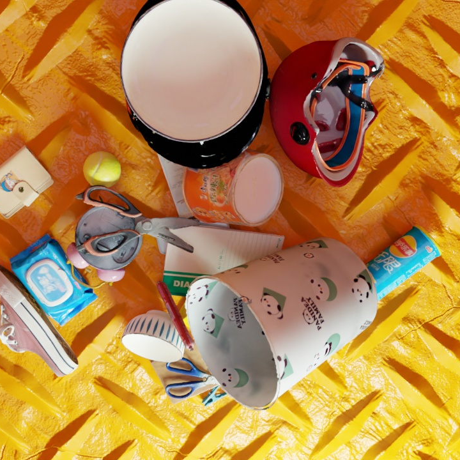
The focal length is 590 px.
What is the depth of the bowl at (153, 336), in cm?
107.8
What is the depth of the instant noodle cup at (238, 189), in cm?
99.1
